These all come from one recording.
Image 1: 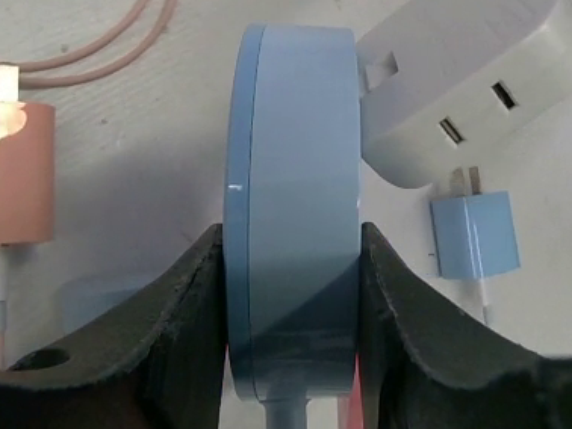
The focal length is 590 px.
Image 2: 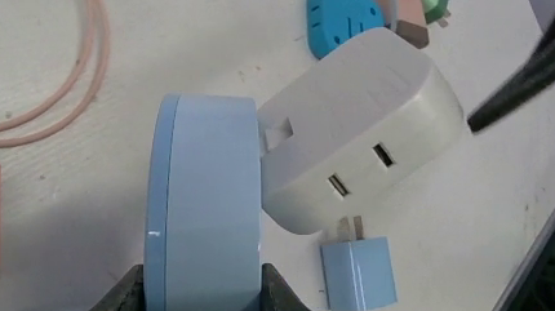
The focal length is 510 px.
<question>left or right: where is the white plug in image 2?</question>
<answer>right</answer>
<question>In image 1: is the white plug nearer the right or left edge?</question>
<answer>right</answer>
